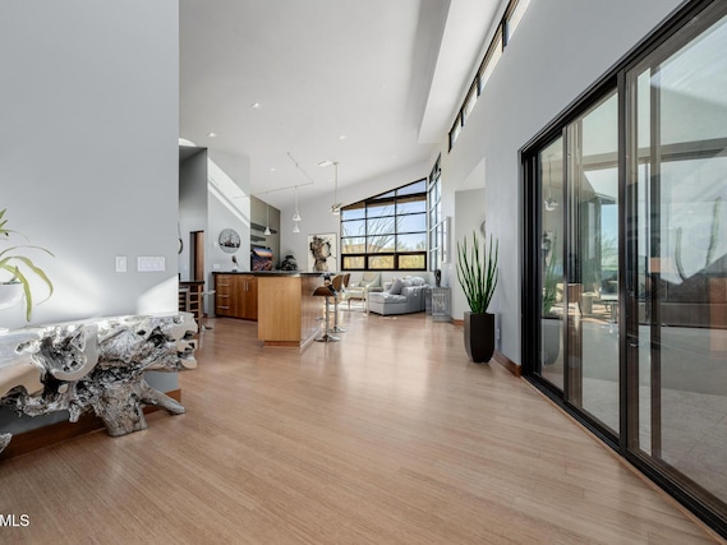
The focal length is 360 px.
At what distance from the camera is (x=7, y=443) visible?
1714mm

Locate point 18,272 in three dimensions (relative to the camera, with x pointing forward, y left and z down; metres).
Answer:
(1.75, 1.77, 0.00)

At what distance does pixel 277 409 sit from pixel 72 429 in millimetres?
1260

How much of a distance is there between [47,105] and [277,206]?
439 inches

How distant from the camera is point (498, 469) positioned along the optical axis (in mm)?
1858

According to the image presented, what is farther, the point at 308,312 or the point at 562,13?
the point at 308,312

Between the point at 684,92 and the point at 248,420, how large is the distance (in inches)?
116

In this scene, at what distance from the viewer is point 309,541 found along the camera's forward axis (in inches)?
52.3

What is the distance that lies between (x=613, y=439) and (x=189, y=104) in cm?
655

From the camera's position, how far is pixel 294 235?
42.4 ft

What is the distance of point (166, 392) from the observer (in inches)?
104

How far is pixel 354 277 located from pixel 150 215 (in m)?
9.10

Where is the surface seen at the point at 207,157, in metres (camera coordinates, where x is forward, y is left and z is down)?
(7.39, 3.29, -2.42)

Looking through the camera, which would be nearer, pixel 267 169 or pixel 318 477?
pixel 318 477

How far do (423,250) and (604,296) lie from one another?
8.32 m

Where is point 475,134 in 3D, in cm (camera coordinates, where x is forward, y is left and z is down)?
(509, -156, -193)

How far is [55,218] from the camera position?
2.08 m

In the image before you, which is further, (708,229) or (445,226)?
(445,226)

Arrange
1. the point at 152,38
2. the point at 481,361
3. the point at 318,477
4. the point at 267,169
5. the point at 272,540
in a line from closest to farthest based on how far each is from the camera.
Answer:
the point at 272,540, the point at 318,477, the point at 152,38, the point at 481,361, the point at 267,169

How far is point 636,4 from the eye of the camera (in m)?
1.87

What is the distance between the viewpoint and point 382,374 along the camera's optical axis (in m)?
3.55

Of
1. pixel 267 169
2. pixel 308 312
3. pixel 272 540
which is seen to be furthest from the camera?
pixel 267 169

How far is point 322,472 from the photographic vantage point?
1787 millimetres
